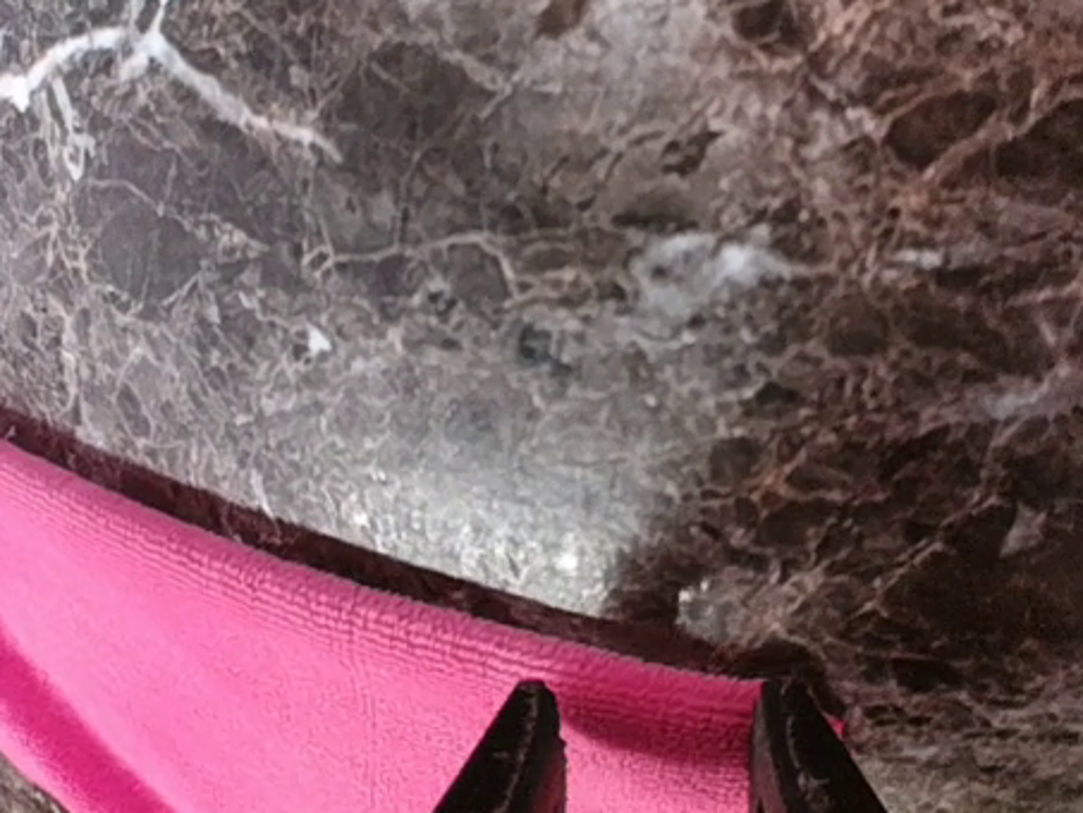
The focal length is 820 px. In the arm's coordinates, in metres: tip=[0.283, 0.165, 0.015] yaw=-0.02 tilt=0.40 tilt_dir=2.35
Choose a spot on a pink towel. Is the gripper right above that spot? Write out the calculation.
Pink towel: pixel (233, 706)
Spot straight below the gripper: (666, 697)
Offset right in the picture ≈ -0.086 m
Offset up in the picture ≈ -0.031 m
Picture right, in the arm's axes = (cos(yaw), sin(yaw)) = (cos(-0.02), sin(-0.02)) = (1.000, -0.020)
Picture up, in the arm's axes = (-sin(yaw), cos(yaw)) = (0.020, 1.000)
Move = offset right × picture right + offset up × picture up = -0.086 × (1.000, -0.020) + (-0.031) × (0.020, 1.000) = (-0.087, -0.029) m
Target = tip + move = (0.283, 0.165) + (-0.087, -0.029) = (0.196, 0.136) m
Length of the move = √((-0.087)² + (-0.029)²) = 0.092 m
Lined up (within 0.02 m)? 0.092 ≥ 0.02, so no
